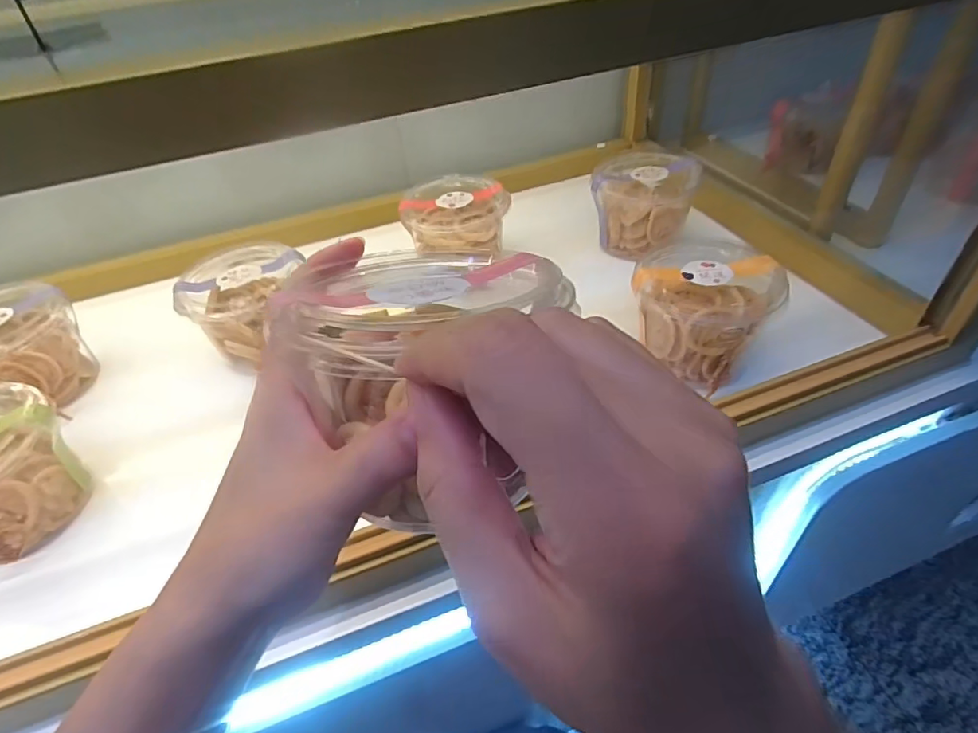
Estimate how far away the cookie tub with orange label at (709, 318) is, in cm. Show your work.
Endpoints: (767, 255), (676, 376)
True size ≈ 12.7 cm
Apparent size = √((767 - 676)² + (376 - 255)²) = 151 px
Focal length ≈ 530 px
Depth = focal length · true size / apparent size = 530 · 12.7 / 151 = 44.6 cm
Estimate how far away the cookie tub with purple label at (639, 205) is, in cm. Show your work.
Endpoints: (591, 176), (701, 176)
True size ≈ 12.5 cm
Apparent size = 701 - 591 = 110 px
Depth = focal length · true size / apparent size = 530 · 12.5 / 110 = 60.2 cm
